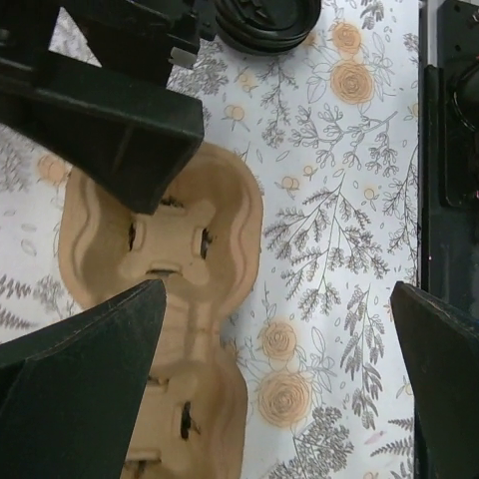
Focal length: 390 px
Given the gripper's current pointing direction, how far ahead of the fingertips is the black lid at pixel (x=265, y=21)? 0.231 metres.
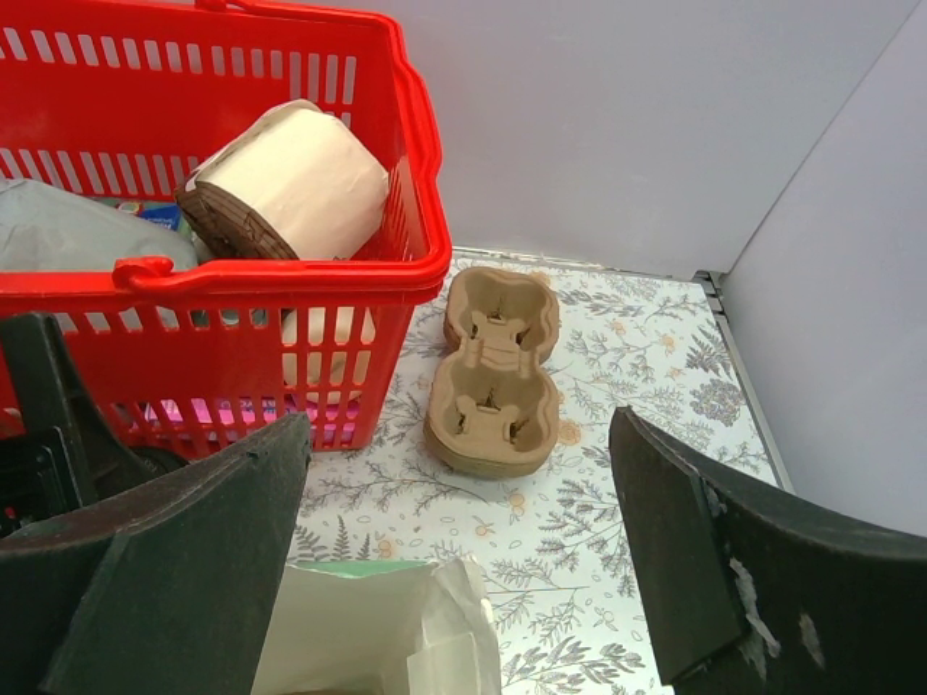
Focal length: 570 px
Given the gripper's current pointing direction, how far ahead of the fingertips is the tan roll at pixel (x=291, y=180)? 0.252 metres.
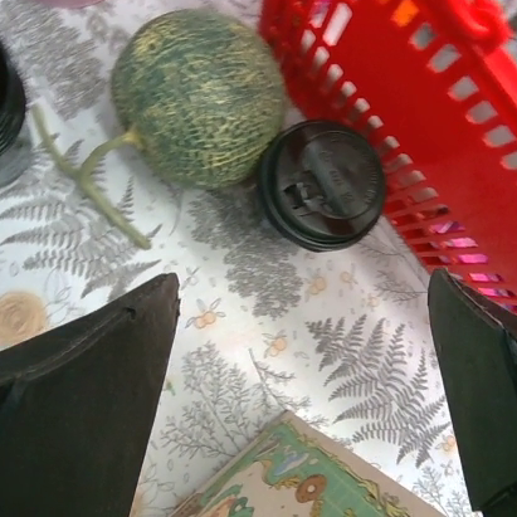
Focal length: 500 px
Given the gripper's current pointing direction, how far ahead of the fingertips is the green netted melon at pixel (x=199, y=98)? 0.161 metres.
